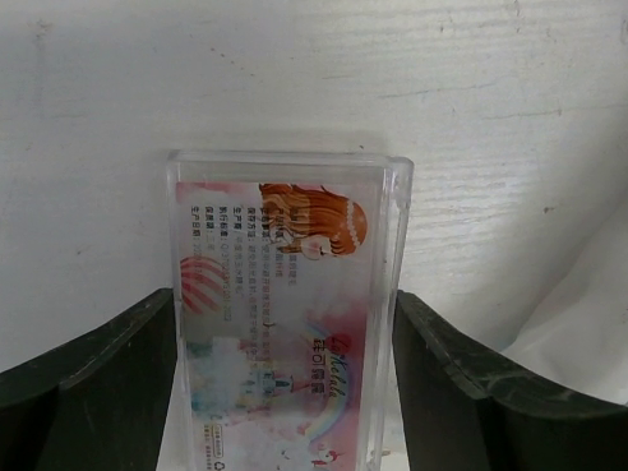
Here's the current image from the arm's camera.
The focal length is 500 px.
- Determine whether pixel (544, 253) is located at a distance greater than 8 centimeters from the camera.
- Yes
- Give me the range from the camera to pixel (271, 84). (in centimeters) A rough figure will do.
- It's about 13 centimeters away.
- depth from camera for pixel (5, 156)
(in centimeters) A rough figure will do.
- Estimated at 13 centimeters.
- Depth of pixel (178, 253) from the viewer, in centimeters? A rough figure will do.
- Estimated at 13 centimeters.
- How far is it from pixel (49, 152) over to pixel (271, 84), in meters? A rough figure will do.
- They're about 0.06 meters apart.
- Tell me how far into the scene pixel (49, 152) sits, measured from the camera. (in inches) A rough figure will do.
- Looks like 5 inches.
